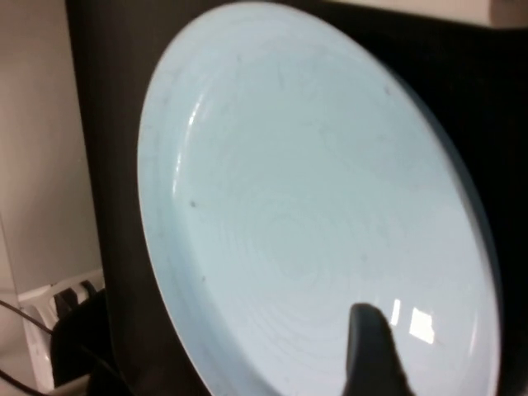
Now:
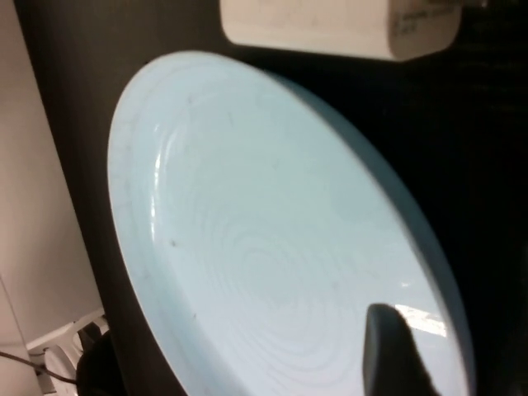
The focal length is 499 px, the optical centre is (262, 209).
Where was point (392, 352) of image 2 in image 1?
on the gripper
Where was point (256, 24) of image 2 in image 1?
out of view
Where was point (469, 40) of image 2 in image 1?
out of view
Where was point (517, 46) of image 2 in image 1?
out of view
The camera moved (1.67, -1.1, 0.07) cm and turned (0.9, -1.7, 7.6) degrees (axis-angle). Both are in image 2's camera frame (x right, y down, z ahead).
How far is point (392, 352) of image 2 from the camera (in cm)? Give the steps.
Same point in image 1: it moves with the camera, so can't triangulate
Estimated depth ~ 9.3 cm
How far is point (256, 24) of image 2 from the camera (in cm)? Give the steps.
Same point in image 1: out of view, so can't triangulate
Estimated depth ~ 12.6 cm
